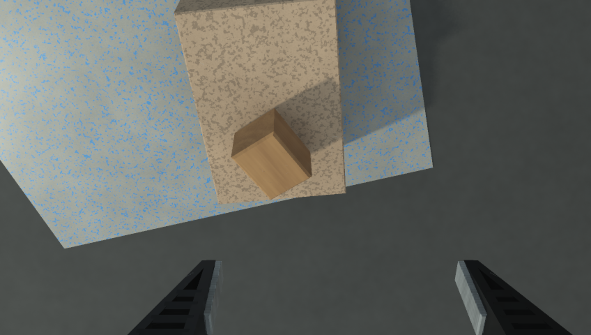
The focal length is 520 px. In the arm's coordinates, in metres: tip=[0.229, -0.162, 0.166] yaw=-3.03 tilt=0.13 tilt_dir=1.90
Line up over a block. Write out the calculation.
Block: at (272, 154)
Spot straight below the gripper: (317, 80)
Offset right in the picture ~ -0.026 m
Offset up in the picture ~ -0.030 m
Picture right, in the arm's axes = (cos(yaw), sin(yaw)) = (cos(-3.03), sin(-3.03)) = (-0.994, -0.111)
Picture up, in the arm's axes = (-sin(yaw), cos(yaw)) = (0.111, -0.994)
Move = offset right * picture right + offset up * picture up = -0.026 * (-0.994, -0.111) + (-0.030) * (0.111, -0.994) = (0.023, 0.033) m
Goal = tip + move = (0.229, -0.162) + (0.023, 0.033) = (0.252, -0.129) m
Distance to move = sqrt(0.023**2 + 0.033**2) = 0.040 m
Already lined up (within 0.02 m)? 0.040 >= 0.02, so no
